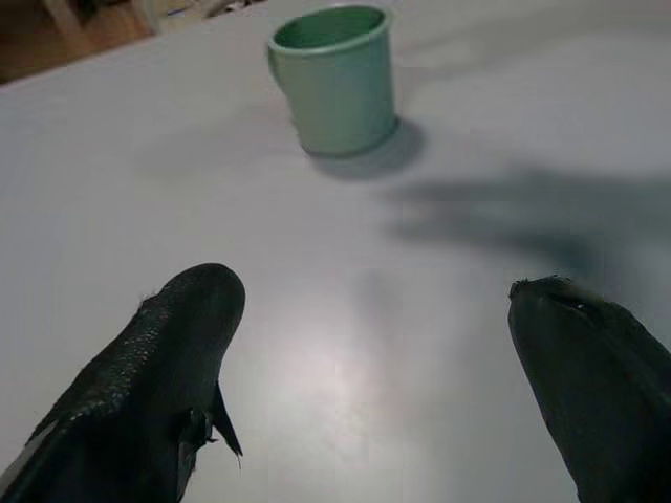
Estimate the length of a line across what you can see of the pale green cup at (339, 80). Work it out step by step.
Actual span ≈ 7.8 cm
Edge pixels: (278, 83), (391, 78)
Apparent span = √((391 − 278)² + (83 − 78)²) = 113 px
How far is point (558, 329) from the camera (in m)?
0.081
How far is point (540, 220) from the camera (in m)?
0.242
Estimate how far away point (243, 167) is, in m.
0.319
